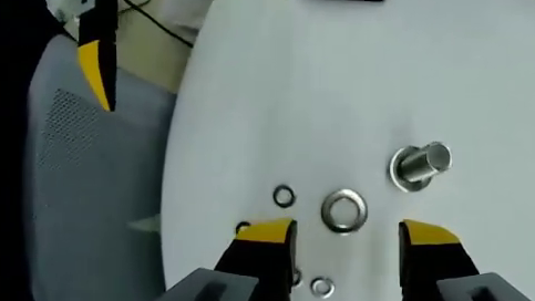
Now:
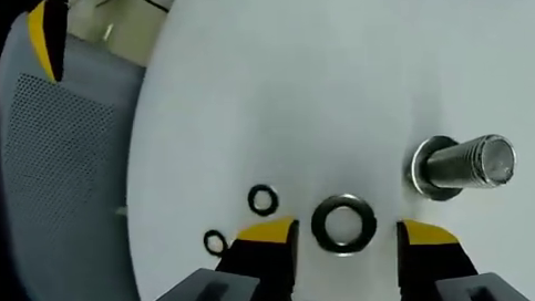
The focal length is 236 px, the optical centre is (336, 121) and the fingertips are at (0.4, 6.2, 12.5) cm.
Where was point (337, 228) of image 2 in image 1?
[339, 214]
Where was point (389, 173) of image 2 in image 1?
[374, 173]
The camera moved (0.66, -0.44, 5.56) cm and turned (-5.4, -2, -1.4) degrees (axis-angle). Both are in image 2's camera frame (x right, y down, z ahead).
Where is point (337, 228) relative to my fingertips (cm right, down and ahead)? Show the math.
In image 1: (339, 214)
Lens distortion: small
With the camera's turn undone = (339, 214) rotated by (5.4, 2, 1.4) degrees = (345, 189)
Disparity in y = 189 - 228 = -39 px
Pixels from centre = 189 - 121 = 68 px
Depth = (focal length × move down - pixels from centre × move ahead) / disparity = (236 × (-0.44) - 68 × 5.56) / (-39) = (-103.84 - 378.08) / (-39) = -481.92 / (-39) = 12.4 cm
Right of the camera ≈ 0.0 cm
Down from the camera ≈ 6.1 cm
From the fingertips = (right, down, depth) - fingertips = (0.0, 6.1, 12.4) - (0.4, 6.2, 12.5) = (-0.4, -0.1, -0.1) cm
Would the fingertips close on that exact spot? yes
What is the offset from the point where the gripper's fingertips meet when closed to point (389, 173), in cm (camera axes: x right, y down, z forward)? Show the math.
In image 1: (374, 173)
Lens distortion: small
With the camera's turn undone = (374, 173) rotated by (5.4, 2, 1.4) degrees = (381, 151)
Disparity in y = 151 - 173 = -22 px
Pixels from centre = 151 - 121 = 30 px
Depth = (focal length × move down - pixels from centre × move ahead) / disparity = (236 × (-0.44) - 30 × 5.56) / (-22) = (-103.84 - 166.8) / (-22) = -270.64 / (-22) = 12.3 cm
Right of the camera = (x - centre x) × depth / focal length = (389 - 336) × 12.3 / 236 = 2.8 cm
Down from the camera = (y - centre y) × depth / focal length = (173 - 121) × 12.3 / 236 = 2.7 cm
From the fingertips = (right, down, depth) - fingertips = (2.8, 2.7, 12.3) - (0.4, 6.2, 12.5) = (2.4, -3.5, -0.2) cm
Would the fingertips close on that exact spot? no
